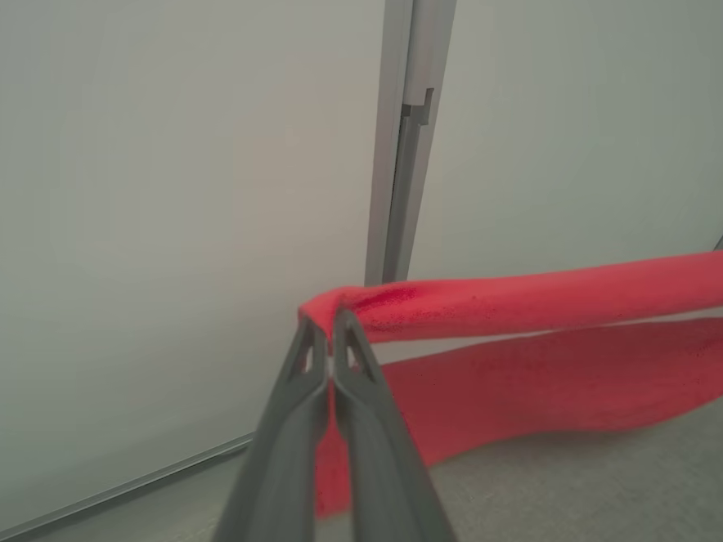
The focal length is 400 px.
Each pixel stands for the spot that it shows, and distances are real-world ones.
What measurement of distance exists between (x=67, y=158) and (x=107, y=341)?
0.163 m

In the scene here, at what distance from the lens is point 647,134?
568 mm

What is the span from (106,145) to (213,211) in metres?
0.086

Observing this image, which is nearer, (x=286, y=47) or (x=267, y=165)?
(x=286, y=47)

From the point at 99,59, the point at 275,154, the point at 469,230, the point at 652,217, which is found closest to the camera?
the point at 99,59

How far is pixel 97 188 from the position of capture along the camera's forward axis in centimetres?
25.3

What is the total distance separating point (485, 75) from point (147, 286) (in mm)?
353

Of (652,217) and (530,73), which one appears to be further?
(652,217)

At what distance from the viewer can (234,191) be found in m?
0.306

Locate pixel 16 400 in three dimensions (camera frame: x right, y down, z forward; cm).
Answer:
(-28.9, 11.0, 31.6)

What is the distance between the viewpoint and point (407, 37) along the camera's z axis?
0.310 m

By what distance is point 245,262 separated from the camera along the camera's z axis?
0.352m

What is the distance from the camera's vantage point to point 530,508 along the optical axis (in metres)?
0.224

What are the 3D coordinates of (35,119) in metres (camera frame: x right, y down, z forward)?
(-0.186, -0.086, 0.213)

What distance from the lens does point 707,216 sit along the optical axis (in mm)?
852

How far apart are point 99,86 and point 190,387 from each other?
299 mm

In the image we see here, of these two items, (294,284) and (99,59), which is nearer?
(99,59)

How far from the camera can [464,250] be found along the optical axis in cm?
52.9

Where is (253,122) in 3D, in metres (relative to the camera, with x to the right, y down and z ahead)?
(-0.077, -0.107, 0.283)

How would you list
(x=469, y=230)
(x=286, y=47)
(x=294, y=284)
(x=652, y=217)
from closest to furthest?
(x=286, y=47) < (x=294, y=284) < (x=469, y=230) < (x=652, y=217)

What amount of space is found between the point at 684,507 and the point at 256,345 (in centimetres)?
35.2

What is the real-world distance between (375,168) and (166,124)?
18.2 cm

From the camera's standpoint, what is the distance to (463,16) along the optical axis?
0.330 metres
